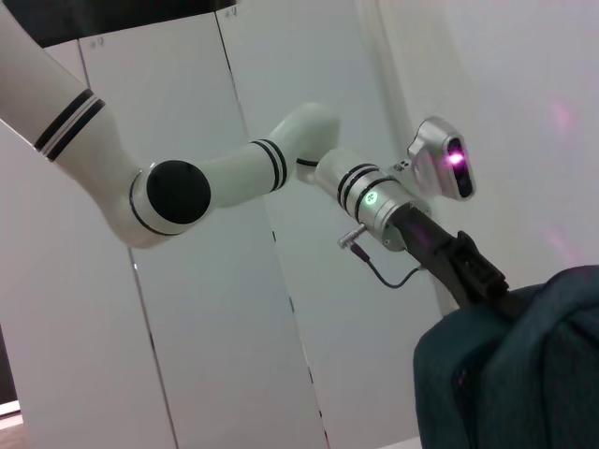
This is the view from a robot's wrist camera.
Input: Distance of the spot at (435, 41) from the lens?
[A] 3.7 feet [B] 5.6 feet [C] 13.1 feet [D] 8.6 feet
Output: A
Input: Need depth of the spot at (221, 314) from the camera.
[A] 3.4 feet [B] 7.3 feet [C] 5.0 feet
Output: C
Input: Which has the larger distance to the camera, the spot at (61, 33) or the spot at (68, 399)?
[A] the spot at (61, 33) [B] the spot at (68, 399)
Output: A
